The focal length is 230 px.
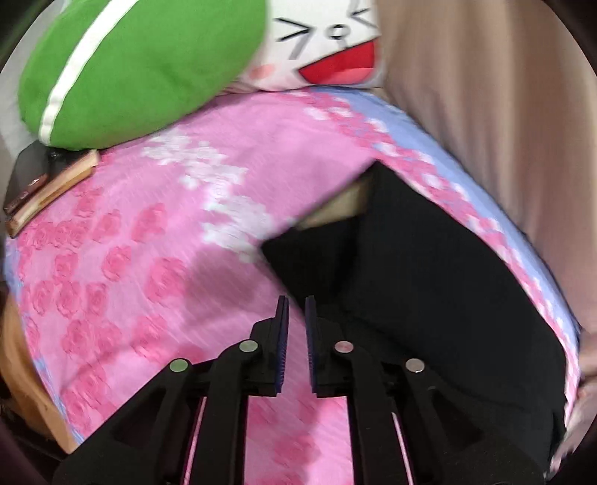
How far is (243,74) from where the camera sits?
274mm

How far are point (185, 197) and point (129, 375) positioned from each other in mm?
150

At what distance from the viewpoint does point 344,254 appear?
16.5cm

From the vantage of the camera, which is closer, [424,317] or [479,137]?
[424,317]

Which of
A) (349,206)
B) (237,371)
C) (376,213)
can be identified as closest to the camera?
(237,371)

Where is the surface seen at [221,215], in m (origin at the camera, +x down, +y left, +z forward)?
(-0.022, 0.063, 0.180)

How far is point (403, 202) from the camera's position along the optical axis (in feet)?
0.633

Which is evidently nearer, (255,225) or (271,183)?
(255,225)

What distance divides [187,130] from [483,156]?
0.492 metres

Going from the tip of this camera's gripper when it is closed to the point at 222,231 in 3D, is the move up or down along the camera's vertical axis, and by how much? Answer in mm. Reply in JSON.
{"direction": "up", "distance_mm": 44}

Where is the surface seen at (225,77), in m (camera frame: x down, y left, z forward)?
(-0.193, 0.085, 0.207)

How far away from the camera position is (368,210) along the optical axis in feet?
0.617

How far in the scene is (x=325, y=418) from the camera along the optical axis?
0.397 ft

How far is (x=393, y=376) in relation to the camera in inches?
2.51

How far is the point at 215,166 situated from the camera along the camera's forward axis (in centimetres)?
20.6

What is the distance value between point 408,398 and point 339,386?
0.023 metres

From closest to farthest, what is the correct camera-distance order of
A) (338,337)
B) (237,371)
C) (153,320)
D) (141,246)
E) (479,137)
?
(237,371) < (338,337) < (153,320) < (141,246) < (479,137)

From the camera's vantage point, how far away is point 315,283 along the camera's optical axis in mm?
153

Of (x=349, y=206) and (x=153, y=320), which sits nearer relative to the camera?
(x=153, y=320)

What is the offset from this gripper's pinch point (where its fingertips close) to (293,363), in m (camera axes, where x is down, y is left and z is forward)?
(0.046, 0.003, 0.007)

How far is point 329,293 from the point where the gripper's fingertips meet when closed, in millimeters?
30

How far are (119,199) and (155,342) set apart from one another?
0.138m

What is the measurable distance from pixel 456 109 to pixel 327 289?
1.336 feet

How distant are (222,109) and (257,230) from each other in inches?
7.93

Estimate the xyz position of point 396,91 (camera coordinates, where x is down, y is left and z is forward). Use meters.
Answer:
(-0.317, -0.207, 0.371)

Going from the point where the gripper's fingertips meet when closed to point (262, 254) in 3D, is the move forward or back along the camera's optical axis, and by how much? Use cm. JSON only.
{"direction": "forward", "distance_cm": 4.1}

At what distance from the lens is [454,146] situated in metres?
0.353
